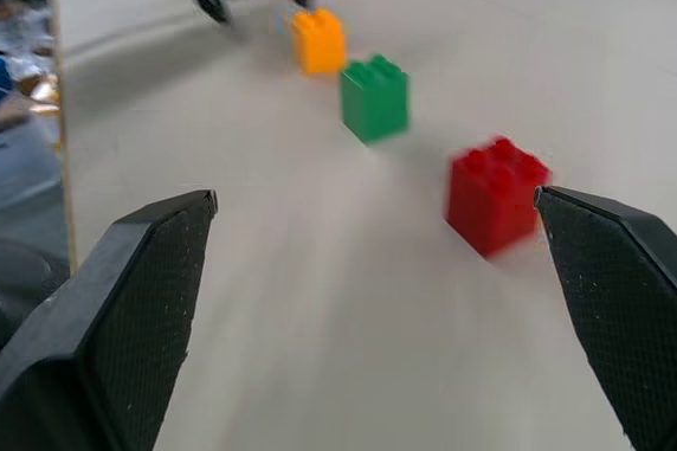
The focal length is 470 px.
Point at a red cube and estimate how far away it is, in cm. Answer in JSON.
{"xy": [497, 193], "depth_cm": 20.0}
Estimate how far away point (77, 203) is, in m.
0.28
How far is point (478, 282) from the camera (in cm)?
21.1
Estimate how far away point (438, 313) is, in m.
0.20
